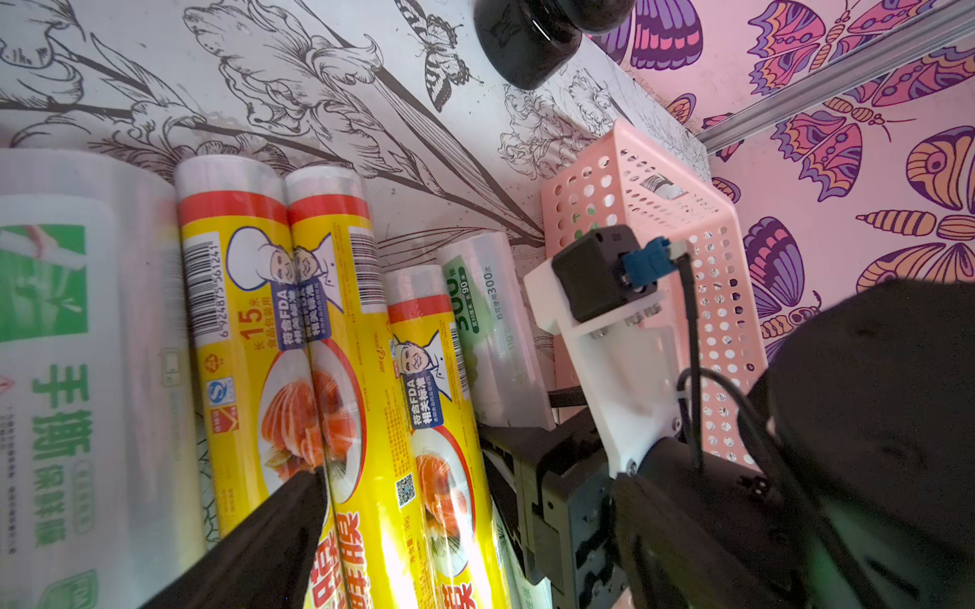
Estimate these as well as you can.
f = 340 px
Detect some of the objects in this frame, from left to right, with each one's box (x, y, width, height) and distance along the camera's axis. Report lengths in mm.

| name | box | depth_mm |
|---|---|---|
| yellow cling film roll | [175, 155, 170, 454] | 129 |
| yellow cling film roll | [285, 166, 151, 443] | 149 |
| black jar | [474, 0, 161, 89] | 285 |
| pink plastic basket | [541, 120, 226, 345] | 309 |

